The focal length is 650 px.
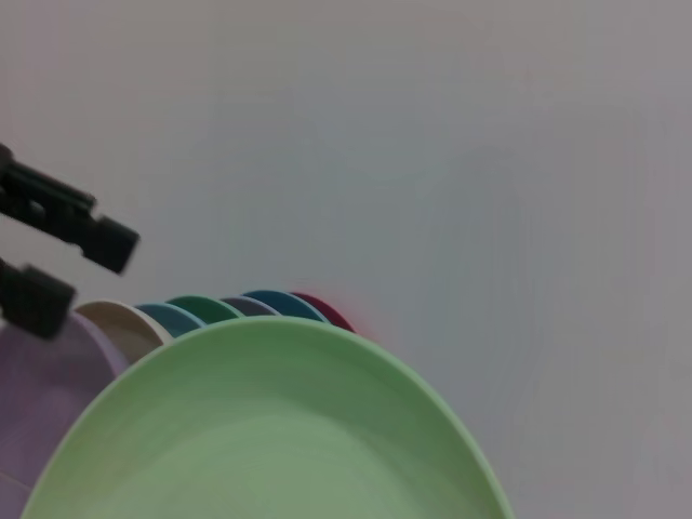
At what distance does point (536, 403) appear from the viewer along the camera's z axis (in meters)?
0.433

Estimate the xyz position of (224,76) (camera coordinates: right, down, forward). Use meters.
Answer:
(-0.092, -0.132, 0.471)

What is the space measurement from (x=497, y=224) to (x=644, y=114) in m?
0.105

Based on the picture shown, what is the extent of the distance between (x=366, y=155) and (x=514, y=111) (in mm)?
101

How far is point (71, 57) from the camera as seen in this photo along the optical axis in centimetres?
50.8

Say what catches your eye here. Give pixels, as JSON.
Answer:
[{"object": "plate", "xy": [270, 434]}]

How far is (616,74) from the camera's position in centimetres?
37.6

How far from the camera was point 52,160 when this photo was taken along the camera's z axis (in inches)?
20.82

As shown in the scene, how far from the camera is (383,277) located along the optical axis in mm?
458

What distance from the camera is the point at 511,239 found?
1.386ft

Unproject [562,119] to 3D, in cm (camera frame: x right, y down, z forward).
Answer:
(12.5, -8.5, 39.5)

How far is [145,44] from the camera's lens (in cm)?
48.7

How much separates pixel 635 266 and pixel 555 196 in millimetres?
63

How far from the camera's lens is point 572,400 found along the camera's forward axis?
42.3 cm

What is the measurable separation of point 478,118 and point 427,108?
0.034 metres

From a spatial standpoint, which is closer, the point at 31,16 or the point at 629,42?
the point at 629,42
